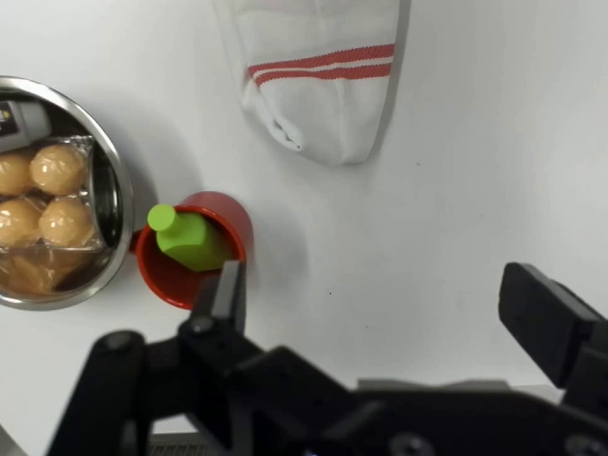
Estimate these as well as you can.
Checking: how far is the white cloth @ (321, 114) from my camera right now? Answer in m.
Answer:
0.365 m.
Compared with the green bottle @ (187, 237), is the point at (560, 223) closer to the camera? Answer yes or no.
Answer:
No.
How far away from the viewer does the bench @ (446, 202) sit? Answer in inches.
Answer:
16.9 in.
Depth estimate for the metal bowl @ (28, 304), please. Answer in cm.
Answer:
39.7 cm.
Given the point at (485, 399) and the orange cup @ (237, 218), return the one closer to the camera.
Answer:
The point at (485, 399).
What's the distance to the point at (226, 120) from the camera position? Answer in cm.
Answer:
41.9 cm.
